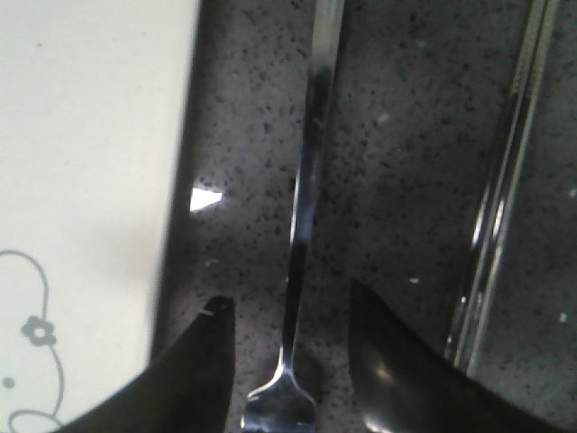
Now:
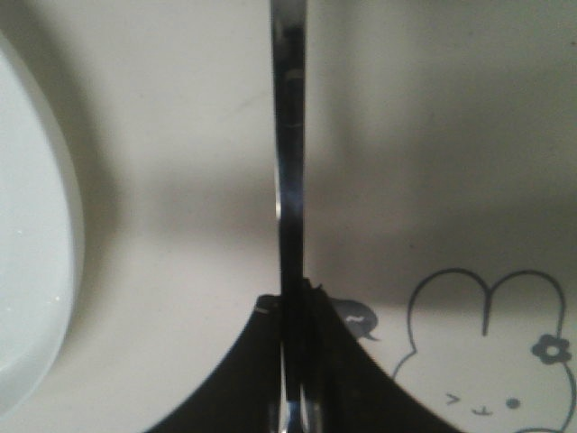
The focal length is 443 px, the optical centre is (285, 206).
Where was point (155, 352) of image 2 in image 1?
out of view
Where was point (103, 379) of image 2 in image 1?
out of view
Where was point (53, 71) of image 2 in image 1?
out of view
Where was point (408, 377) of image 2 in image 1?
out of view
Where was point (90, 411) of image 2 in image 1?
out of view
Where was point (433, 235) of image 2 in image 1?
out of view
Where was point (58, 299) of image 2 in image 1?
out of view
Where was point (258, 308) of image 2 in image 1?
on the gripper
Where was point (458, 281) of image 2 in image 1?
out of view
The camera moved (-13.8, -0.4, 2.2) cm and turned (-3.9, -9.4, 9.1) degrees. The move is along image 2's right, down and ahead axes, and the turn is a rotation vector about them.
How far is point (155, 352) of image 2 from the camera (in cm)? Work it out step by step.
Same point in image 1: out of view, so can't triangulate
Depth by eye: about 16.6 cm
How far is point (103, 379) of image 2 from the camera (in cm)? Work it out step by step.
Same point in image 1: out of view, so can't triangulate
Depth by eye: about 17.3 cm
